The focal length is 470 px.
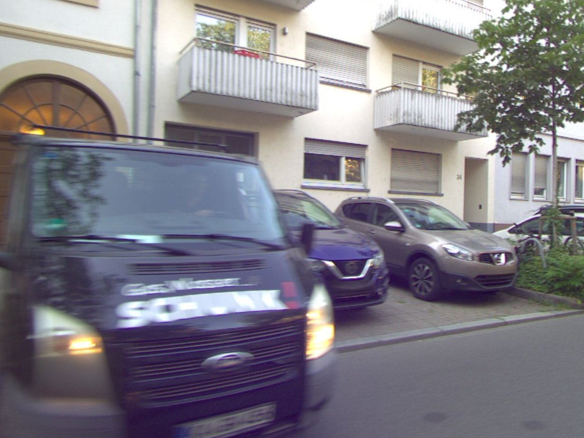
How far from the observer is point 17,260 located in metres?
2.58

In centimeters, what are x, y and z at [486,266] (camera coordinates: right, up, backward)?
(305, -72, -722)

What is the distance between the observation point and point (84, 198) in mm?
4005

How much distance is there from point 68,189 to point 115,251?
161cm

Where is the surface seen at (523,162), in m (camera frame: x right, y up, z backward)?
(8.74, 2.07, -17.21)

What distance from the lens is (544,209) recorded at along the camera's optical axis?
8.60 meters

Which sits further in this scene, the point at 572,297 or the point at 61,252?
the point at 572,297

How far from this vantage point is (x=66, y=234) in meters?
2.76

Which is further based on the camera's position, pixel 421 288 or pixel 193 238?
pixel 421 288

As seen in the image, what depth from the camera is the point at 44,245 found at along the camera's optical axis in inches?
108

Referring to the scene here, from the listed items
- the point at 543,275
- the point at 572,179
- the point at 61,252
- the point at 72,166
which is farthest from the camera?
the point at 572,179

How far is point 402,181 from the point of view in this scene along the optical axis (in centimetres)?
1444

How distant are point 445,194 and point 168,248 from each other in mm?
13700

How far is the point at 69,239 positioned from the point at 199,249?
0.72 meters

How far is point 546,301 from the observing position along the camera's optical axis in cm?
756

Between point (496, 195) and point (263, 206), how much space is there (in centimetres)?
1459

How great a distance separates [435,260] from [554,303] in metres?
2.11

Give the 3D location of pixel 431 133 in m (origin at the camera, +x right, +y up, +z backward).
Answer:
(4.45, 2.62, -14.68)

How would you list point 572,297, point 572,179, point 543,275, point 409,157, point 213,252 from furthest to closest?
1. point 572,179
2. point 409,157
3. point 543,275
4. point 572,297
5. point 213,252

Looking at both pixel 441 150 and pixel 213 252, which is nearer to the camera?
pixel 213 252

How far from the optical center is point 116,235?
2.96 m

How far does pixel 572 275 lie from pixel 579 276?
229mm

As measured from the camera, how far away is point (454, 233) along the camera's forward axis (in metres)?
7.67
